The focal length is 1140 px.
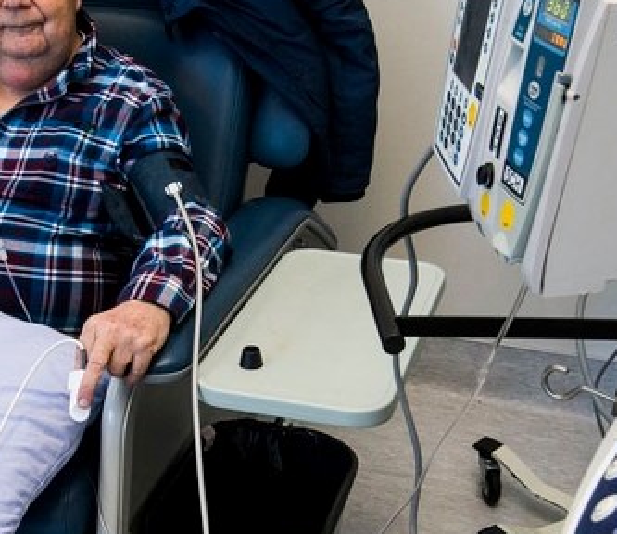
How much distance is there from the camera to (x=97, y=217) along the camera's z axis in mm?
1736

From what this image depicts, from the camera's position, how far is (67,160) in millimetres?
1726

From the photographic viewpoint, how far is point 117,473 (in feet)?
4.68

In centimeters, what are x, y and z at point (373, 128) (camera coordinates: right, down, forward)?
(11, -24, 203)

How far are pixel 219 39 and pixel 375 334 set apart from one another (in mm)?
678

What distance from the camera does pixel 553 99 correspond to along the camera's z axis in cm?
106

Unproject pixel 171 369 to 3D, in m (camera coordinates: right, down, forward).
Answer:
(-0.17, 0.12, 1.38)

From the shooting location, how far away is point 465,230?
236 centimetres

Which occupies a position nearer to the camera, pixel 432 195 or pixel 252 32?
pixel 252 32

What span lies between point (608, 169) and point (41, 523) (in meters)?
0.82

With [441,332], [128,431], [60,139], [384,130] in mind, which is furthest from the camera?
[384,130]

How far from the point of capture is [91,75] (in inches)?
70.0

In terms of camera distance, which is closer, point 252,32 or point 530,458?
point 252,32

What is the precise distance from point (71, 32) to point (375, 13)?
0.68m

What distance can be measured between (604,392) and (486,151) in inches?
54.2

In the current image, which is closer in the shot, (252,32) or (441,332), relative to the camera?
(441,332)

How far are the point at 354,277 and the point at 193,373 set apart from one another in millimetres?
354

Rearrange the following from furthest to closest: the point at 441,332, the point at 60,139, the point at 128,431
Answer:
the point at 60,139
the point at 128,431
the point at 441,332

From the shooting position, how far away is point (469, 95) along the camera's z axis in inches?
51.0

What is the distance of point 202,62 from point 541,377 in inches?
41.2

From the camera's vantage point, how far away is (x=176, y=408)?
1.76 m

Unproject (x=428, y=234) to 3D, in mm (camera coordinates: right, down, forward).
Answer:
(249, -65, 2408)

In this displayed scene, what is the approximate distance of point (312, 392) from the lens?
132 cm
